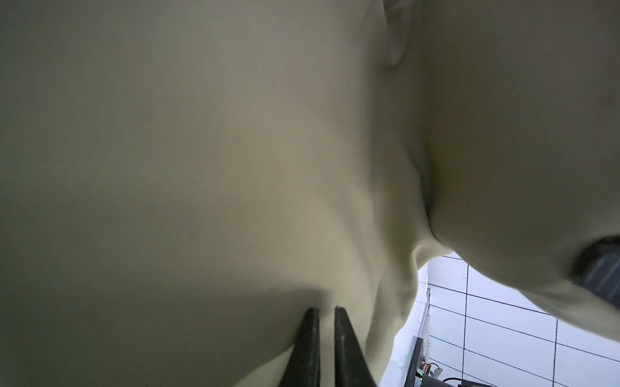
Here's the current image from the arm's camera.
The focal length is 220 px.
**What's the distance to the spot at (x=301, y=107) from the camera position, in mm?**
76 millimetres

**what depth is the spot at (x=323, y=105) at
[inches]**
3.3 inches

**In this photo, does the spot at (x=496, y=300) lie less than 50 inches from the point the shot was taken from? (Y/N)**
Y

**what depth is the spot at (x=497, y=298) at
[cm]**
55.9 centimetres

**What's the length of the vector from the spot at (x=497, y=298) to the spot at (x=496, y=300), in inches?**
0.2 inches

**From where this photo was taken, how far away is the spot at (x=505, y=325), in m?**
0.553 metres

